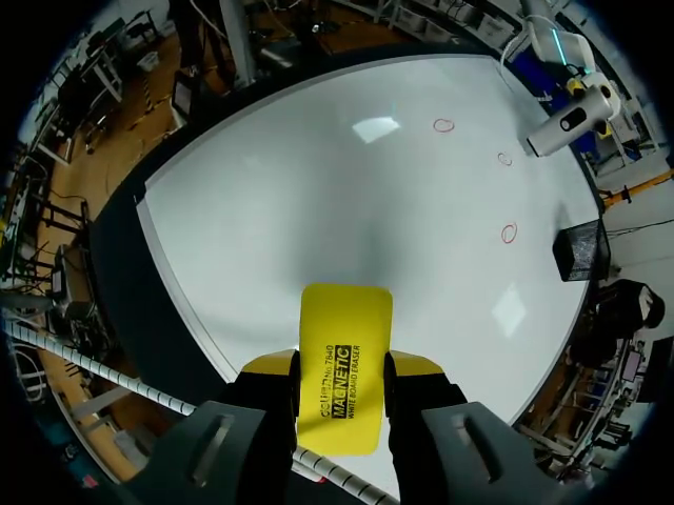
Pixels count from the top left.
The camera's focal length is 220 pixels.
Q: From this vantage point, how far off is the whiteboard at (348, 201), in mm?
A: 205 mm.
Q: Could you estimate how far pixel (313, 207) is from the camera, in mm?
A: 201 mm.
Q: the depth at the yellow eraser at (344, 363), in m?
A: 0.095 m.
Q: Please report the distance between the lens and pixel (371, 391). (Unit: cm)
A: 9.2 cm.
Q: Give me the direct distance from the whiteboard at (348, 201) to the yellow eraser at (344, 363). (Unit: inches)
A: 5.9 in.
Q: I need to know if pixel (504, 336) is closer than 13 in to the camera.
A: Yep.
